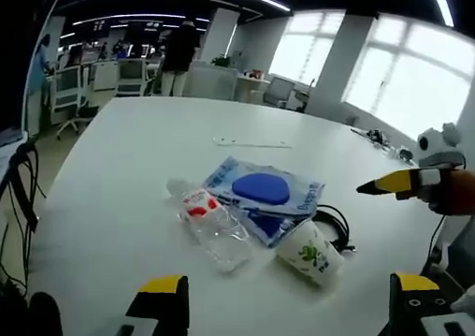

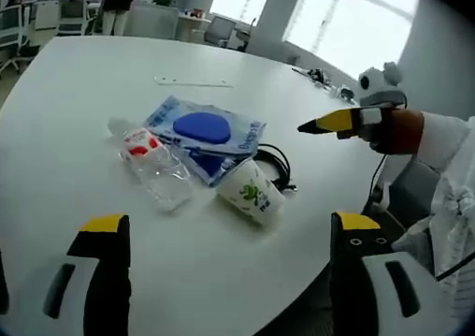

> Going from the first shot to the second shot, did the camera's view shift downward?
yes
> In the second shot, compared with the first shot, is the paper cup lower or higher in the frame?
higher
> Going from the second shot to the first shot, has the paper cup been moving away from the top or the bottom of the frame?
the top
